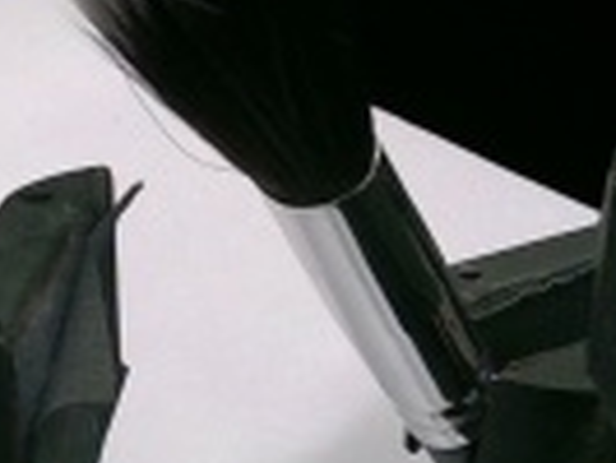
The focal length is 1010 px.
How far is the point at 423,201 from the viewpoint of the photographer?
464mm

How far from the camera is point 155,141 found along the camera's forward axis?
44.1cm

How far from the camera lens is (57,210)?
0.091 metres

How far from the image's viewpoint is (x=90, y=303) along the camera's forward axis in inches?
3.39

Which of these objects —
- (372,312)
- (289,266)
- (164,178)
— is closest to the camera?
(372,312)

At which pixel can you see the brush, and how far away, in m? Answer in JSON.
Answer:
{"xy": [252, 11], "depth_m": 0.076}

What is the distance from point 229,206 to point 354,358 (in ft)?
0.312

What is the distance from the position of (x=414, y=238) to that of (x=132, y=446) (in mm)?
204

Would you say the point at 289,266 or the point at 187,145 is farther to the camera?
the point at 187,145

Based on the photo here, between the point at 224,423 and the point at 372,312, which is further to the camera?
the point at 224,423

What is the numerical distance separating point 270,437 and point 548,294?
178 mm

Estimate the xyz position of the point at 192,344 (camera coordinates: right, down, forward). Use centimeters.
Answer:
(-3.9, 3.7, 33.4)

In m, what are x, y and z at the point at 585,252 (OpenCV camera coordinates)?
(0.042, 0.003, 0.157)

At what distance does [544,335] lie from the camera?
143mm

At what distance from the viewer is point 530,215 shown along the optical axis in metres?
0.483

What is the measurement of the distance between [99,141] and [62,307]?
0.357 meters

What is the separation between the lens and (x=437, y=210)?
462mm

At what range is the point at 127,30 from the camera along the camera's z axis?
0.253 feet
